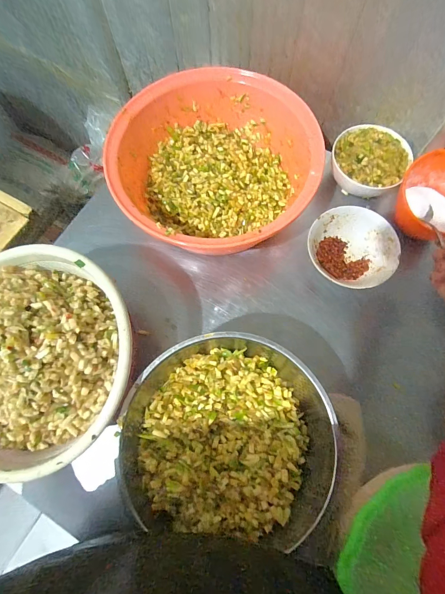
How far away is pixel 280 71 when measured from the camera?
1.871 ft

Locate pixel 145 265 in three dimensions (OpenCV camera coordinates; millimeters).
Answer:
(-136, -56, 548)

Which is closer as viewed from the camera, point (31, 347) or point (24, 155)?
point (31, 347)

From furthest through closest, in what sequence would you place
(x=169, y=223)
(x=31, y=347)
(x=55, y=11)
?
(x=55, y=11) > (x=169, y=223) > (x=31, y=347)

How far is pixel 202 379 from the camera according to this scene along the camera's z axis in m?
0.41

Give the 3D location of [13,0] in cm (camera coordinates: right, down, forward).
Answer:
(-52.3, -74.0, 77.9)

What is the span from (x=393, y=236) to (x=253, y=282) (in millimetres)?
241

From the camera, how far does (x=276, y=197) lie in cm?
56.5

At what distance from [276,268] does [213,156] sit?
23.2 cm

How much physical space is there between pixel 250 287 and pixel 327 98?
37.6cm

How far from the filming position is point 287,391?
42.6 centimetres

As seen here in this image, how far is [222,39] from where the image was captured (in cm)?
57.5

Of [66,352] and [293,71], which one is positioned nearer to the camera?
[66,352]

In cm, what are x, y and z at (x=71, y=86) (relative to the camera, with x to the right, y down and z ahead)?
(-46.5, -64.9, 96.4)

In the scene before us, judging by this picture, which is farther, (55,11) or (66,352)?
(55,11)

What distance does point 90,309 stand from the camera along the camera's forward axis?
0.41 m

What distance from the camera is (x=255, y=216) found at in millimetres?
554

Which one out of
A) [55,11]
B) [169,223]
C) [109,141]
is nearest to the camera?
[109,141]

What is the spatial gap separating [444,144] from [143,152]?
0.51 meters

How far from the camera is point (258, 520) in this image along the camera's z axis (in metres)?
0.37

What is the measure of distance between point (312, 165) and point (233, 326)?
282mm

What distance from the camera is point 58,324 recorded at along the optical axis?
0.39 metres

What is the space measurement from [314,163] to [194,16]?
1.224 feet
